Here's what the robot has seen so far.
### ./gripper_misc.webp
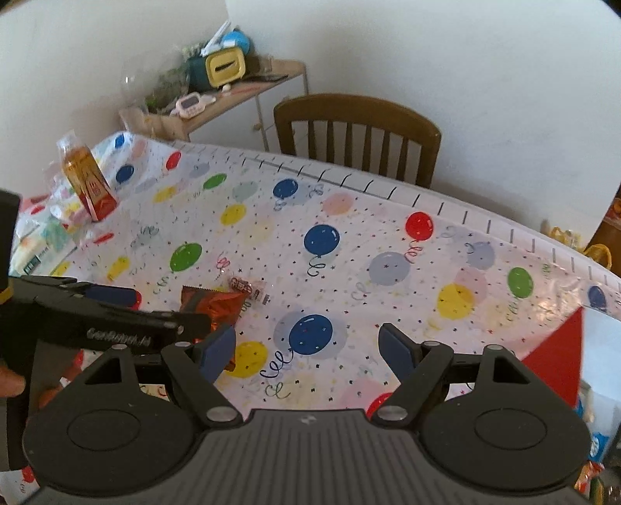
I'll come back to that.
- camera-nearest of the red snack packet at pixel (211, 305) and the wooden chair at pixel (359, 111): red snack packet
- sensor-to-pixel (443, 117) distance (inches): 32.7
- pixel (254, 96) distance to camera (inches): 30.7
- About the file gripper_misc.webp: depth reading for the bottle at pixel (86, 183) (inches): 15.8
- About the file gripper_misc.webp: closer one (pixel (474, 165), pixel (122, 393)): pixel (122, 393)
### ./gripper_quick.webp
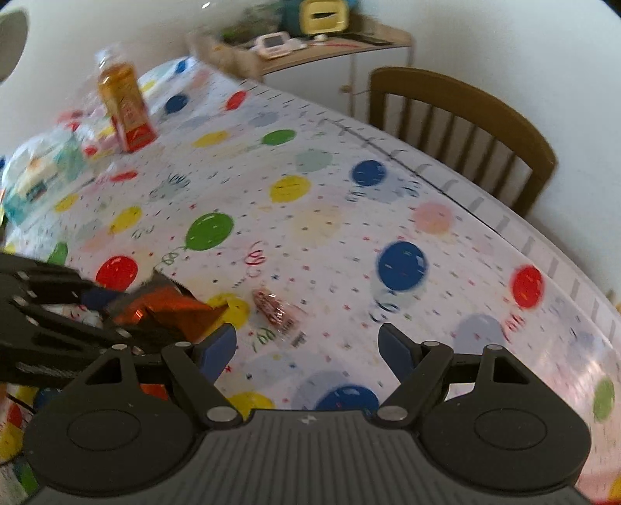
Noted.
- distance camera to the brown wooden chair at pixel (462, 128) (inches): 20.9
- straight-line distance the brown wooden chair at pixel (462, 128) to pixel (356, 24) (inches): 23.2
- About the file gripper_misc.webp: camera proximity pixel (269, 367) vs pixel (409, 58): pixel (269, 367)
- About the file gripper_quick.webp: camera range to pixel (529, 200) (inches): 16.9
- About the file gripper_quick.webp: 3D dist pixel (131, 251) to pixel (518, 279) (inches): 15.0
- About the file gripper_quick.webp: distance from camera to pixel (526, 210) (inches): 17.5
